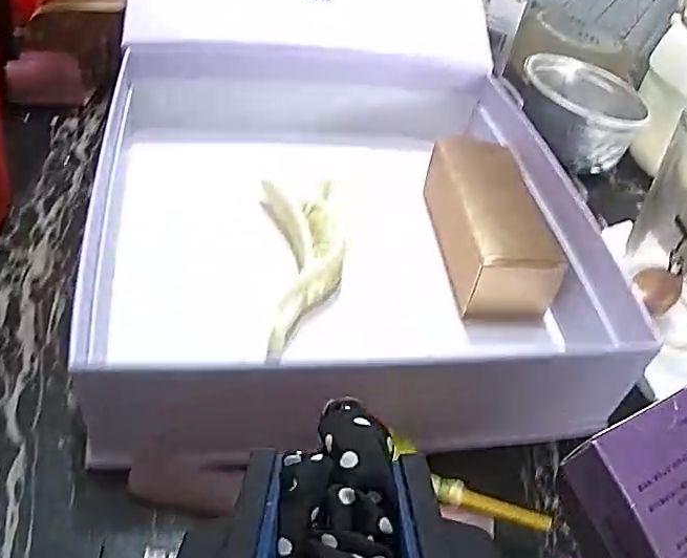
Report the depth value at the point at 388,181. (Unit: centimetres) Roughly is fine. Number only.
=> 37
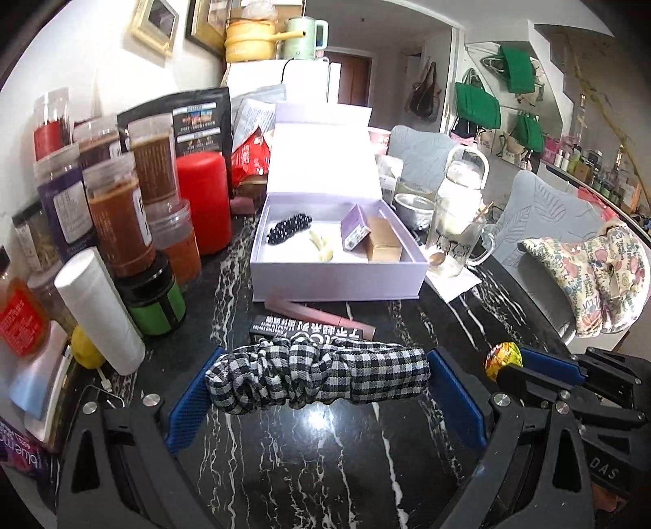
Report the depth value at the point at 261,471. (Unit: centimetres) Roughly is fine. Number only.
=> 15
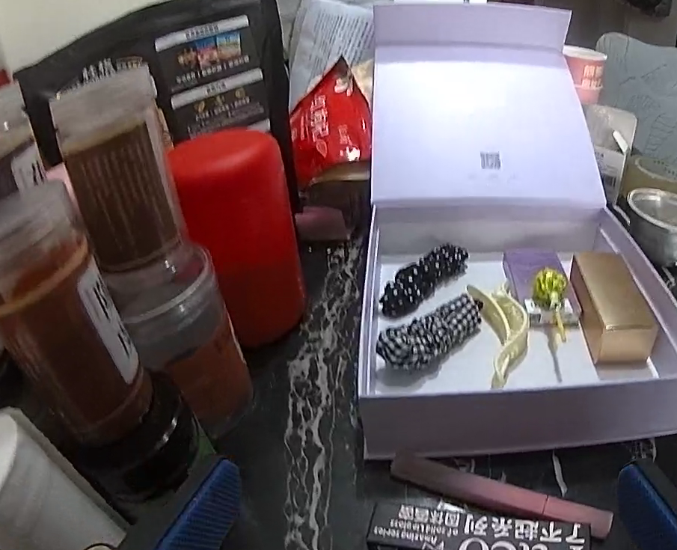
Report the depth value at the point at 540,176. (Unit: centimetres) Roughly is fine. Number only.
=> 39
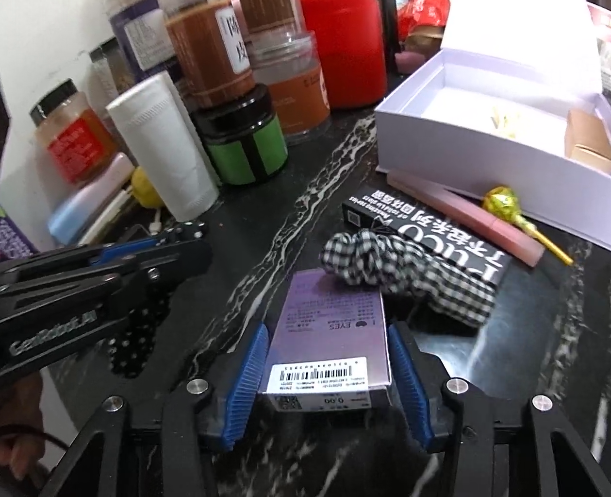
Report the depth value at the point at 500,330. (Unit: centimetres) Roughly is fine. Number only.
=> 14
